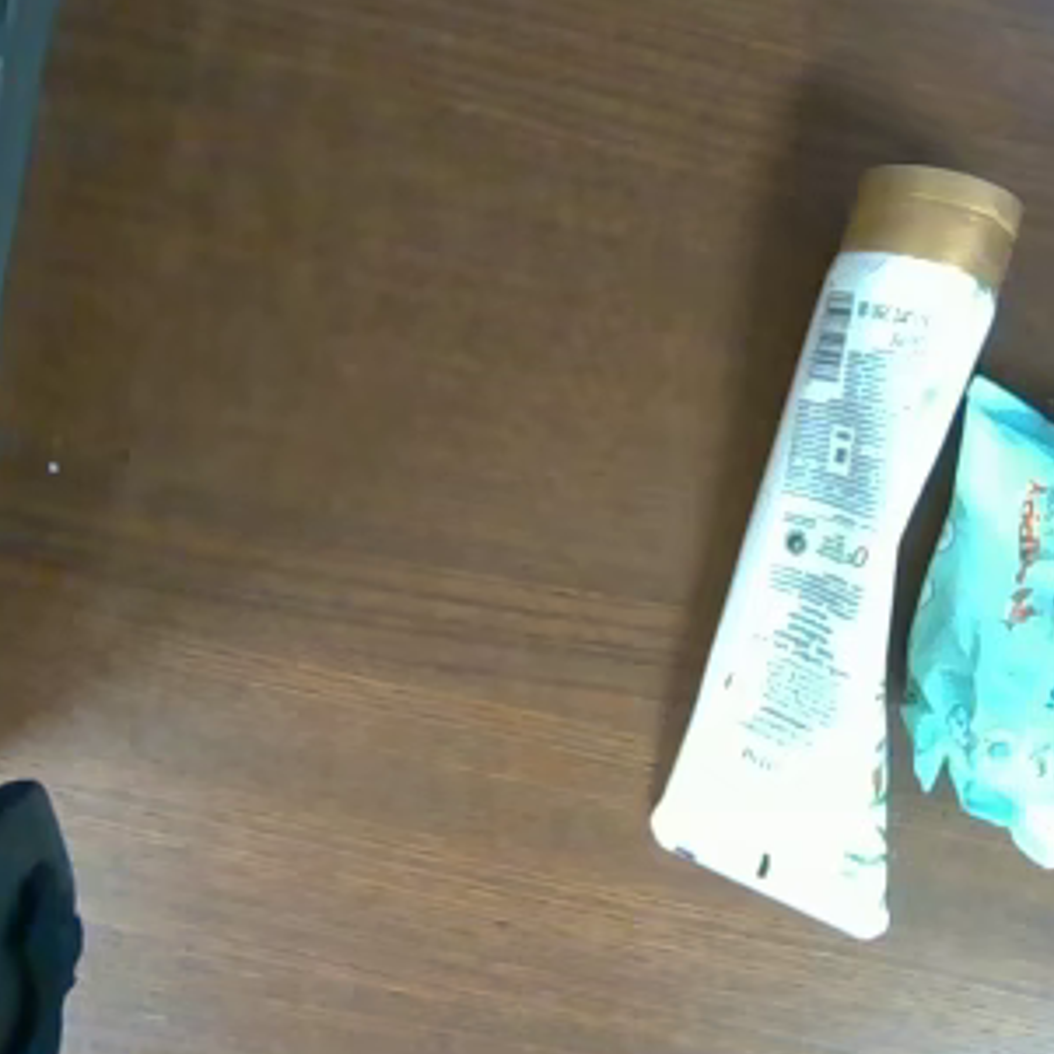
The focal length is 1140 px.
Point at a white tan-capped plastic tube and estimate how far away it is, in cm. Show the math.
Location: (779, 789)
Edge pixels: (765, 894), (900, 168)
Span in the image = sqrt((900 - 765)^2 + (894 - 168)^2) = 738 px
True span: about 21.1 cm
Depth = focal length * true span / span in the image = 1140 * 21.1 / 738 = 32.6 cm
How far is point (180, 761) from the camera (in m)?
0.35
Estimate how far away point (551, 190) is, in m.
0.36
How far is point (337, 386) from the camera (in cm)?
35.4
